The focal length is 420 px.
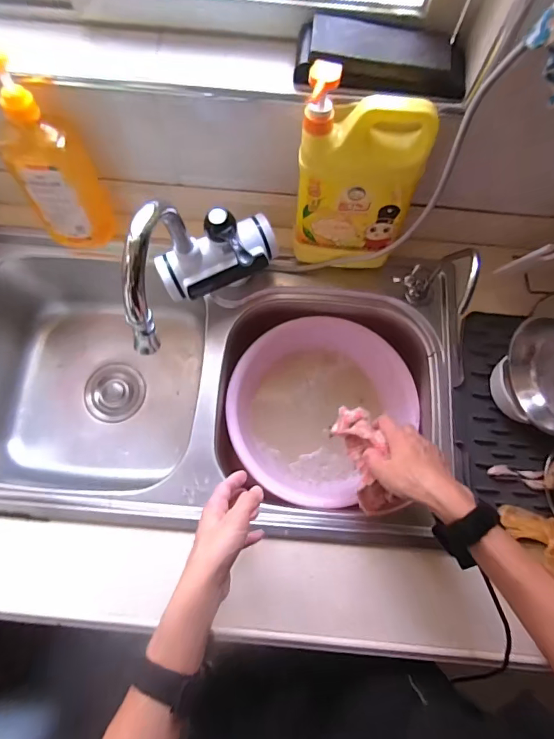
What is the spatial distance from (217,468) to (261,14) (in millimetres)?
547

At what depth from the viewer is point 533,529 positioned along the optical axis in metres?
0.51

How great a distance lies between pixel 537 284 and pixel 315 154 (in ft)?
1.22

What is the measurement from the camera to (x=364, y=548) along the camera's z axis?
0.56 metres

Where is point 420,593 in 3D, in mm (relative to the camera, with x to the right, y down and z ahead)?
(184, 286, 542)

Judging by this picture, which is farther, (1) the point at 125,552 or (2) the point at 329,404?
(2) the point at 329,404

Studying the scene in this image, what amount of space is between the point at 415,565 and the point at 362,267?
1.407ft

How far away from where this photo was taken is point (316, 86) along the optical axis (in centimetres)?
41.7

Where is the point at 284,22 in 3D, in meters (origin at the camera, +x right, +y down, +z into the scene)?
(0.009, -0.384, 0.469)

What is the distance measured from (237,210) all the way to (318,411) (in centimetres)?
35.3

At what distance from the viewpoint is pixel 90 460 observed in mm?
754

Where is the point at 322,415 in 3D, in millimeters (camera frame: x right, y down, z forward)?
(78, 78, 724)

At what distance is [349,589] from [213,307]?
1.445 ft

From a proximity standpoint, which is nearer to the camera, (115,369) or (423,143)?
(423,143)

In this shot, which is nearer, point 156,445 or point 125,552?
point 125,552

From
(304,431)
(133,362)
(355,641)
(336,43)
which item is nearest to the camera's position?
(336,43)

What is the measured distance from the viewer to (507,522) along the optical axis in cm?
53.5

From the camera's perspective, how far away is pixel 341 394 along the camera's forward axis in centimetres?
73.3

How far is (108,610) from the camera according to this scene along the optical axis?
542 mm

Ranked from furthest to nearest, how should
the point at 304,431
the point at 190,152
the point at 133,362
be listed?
the point at 133,362 → the point at 304,431 → the point at 190,152

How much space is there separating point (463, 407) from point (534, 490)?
138mm

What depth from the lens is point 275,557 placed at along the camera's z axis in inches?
22.07

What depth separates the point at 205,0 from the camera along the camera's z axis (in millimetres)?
469
